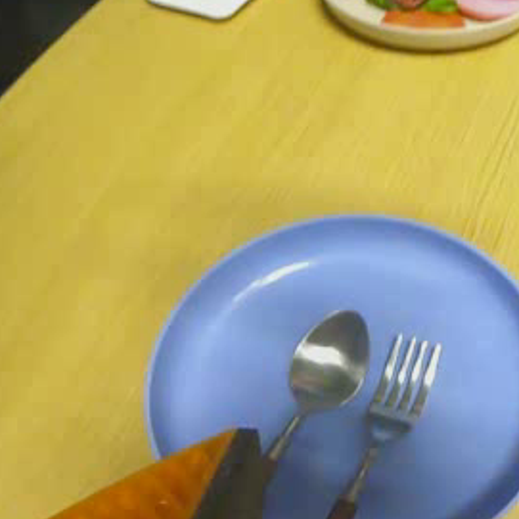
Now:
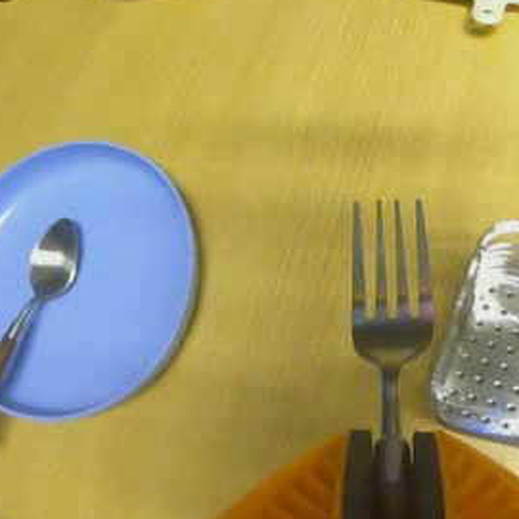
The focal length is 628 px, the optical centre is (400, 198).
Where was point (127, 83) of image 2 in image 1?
[410, 149]
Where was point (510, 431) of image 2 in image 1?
out of view
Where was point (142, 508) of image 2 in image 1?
out of view
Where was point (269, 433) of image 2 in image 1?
out of view
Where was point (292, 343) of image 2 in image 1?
out of view
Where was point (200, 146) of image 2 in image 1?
out of view
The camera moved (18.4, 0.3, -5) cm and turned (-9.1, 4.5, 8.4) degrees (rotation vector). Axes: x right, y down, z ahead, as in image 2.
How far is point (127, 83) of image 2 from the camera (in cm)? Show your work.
Match in image 1: (410, 149)
Lens distortion: too large to triangulate
Estimated depth ≈ 46.7 cm
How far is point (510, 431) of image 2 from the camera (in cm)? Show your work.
Match in image 1: out of view, so can't triangulate
Estimated depth ≈ 29.7 cm
